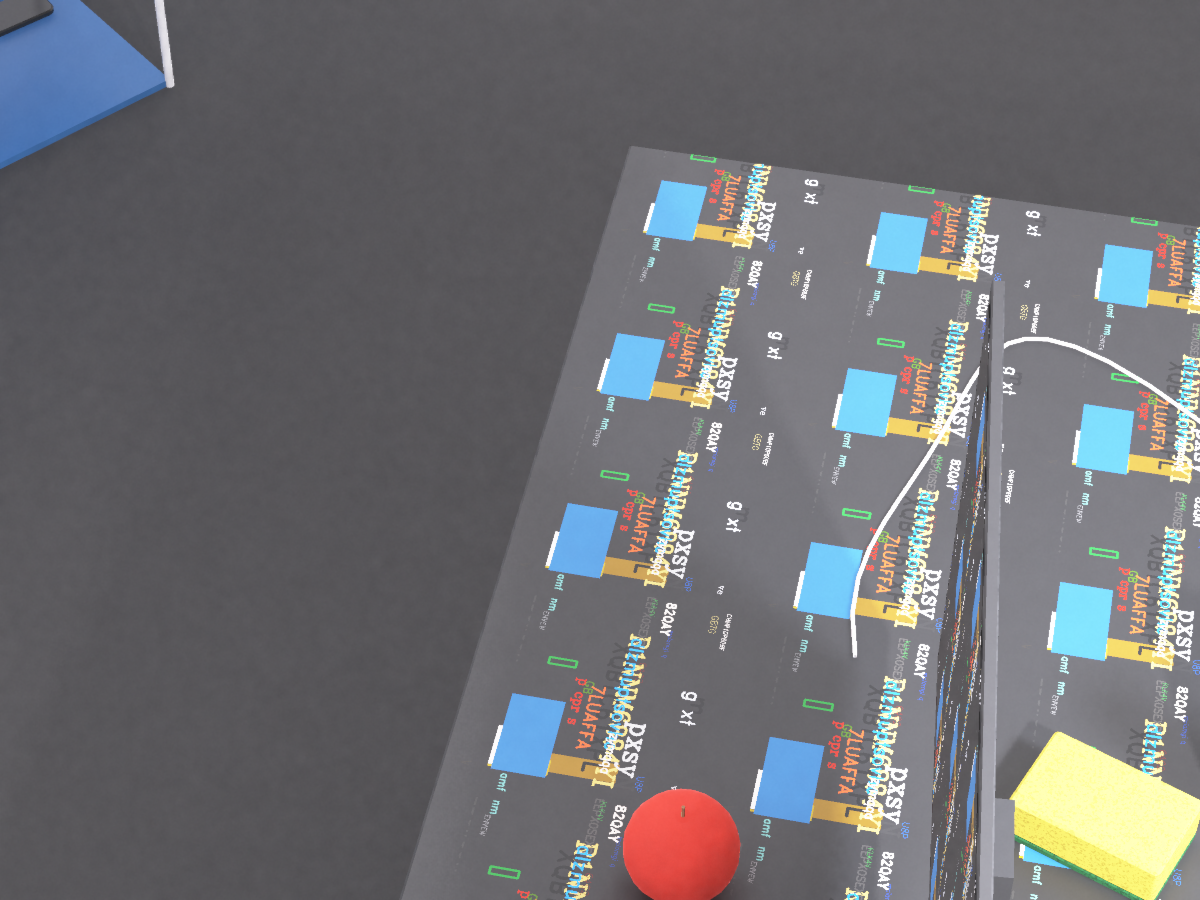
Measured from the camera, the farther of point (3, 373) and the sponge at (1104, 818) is point (3, 373).
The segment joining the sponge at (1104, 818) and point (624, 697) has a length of 0.35 meters.
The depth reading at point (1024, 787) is 2.00 meters.
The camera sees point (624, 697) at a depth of 2.10 meters.
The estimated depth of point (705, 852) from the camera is 1.94 meters.
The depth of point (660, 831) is 1.94 meters.
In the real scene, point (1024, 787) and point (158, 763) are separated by 1.13 meters, point to point.
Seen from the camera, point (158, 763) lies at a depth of 2.87 meters.
